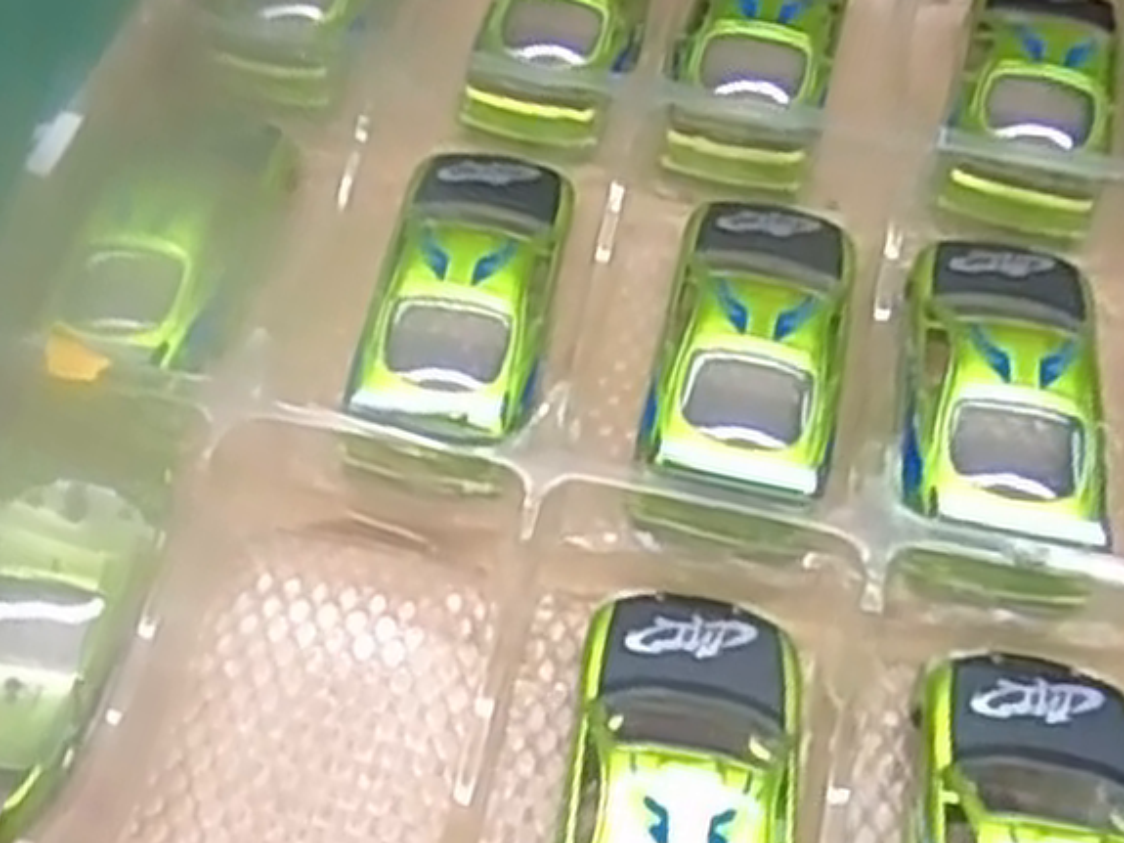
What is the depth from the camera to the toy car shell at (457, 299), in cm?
44.4
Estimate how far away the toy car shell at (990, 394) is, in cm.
42.4
